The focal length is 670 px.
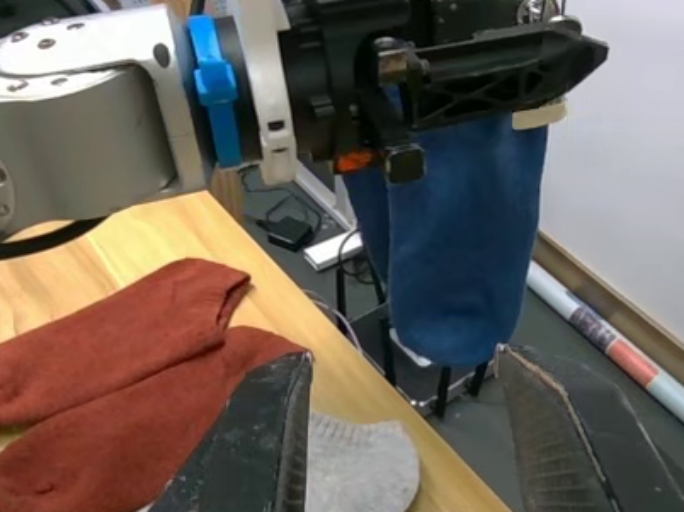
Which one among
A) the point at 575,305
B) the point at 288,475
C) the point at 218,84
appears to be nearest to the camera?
the point at 288,475

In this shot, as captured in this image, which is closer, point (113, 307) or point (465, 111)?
point (465, 111)

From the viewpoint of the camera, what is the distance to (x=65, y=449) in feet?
1.177

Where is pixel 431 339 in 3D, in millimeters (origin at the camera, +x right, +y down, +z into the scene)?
(52, 49, 386)

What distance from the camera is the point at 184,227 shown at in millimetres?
535

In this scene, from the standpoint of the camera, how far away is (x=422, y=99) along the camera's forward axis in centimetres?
24.0

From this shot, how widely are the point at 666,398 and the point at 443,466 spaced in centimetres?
93.0

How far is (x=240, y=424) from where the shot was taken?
3.02 inches

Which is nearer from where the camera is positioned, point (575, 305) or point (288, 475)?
point (288, 475)

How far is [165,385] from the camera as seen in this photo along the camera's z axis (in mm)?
401

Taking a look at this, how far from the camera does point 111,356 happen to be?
422 mm

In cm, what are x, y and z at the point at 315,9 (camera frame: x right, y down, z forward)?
(-0.9, -8.1, 22.4)

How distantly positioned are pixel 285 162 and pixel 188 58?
0.156 feet

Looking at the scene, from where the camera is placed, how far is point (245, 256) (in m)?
0.507

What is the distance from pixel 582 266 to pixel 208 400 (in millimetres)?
1021

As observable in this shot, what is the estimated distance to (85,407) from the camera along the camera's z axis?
384mm

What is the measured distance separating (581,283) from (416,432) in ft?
3.249

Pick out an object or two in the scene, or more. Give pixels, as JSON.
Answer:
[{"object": "blue sock", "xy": [460, 249]}]
